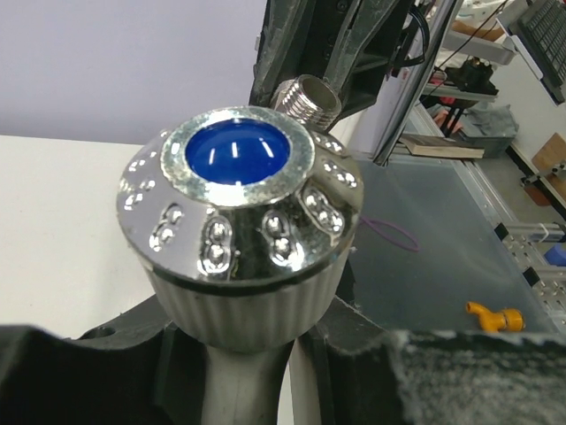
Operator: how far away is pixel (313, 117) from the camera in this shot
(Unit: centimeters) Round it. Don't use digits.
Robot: Fifteen centimetres
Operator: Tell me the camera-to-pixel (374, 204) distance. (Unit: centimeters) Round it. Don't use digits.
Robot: Eighty-five centimetres
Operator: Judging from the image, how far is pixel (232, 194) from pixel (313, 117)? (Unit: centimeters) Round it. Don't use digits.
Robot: Nine centimetres
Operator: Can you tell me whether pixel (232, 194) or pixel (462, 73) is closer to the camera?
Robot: Pixel (232, 194)
